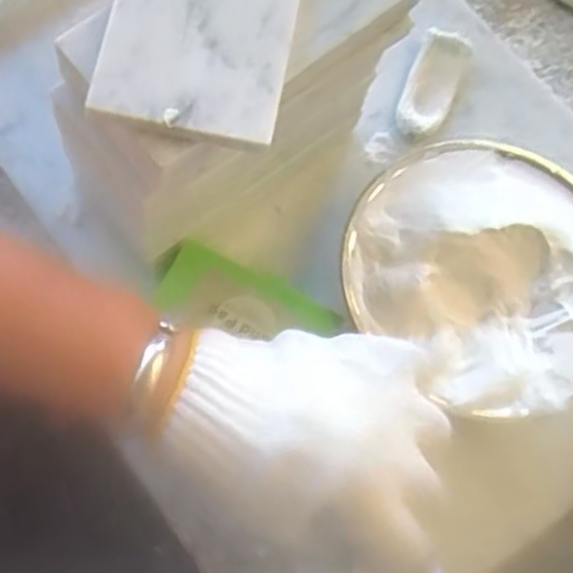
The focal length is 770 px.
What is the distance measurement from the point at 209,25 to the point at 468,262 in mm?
180

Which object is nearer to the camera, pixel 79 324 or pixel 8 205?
pixel 79 324

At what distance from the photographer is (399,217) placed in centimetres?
42.2

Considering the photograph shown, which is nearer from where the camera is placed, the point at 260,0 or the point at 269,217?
the point at 260,0

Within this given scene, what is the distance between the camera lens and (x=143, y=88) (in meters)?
0.306

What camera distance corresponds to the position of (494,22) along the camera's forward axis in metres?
0.526

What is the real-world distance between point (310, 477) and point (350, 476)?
0.050 feet

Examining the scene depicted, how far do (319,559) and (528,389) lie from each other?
0.146m

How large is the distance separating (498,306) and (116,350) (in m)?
0.202

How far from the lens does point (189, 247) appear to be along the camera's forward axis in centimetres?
40.2

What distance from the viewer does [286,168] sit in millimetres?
427

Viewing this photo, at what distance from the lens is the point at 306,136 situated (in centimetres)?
41.0

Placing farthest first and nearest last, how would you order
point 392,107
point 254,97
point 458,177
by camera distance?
point 392,107 > point 458,177 > point 254,97

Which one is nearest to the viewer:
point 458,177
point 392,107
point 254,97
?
point 254,97

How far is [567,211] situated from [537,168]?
28 millimetres

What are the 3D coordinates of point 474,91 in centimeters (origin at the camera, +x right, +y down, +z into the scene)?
(11.3, -12.0, 49.5)

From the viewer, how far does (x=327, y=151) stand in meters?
0.454

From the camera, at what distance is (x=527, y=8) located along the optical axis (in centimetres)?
53.0

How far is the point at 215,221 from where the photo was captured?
16.70 inches

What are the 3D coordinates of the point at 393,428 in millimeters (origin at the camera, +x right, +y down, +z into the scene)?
(41, 57, 319)

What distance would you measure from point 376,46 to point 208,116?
4.45 inches

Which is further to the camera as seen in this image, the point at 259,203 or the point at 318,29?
the point at 259,203

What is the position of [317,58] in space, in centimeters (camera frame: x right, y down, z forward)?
(1.2, -9.8, 33.7)
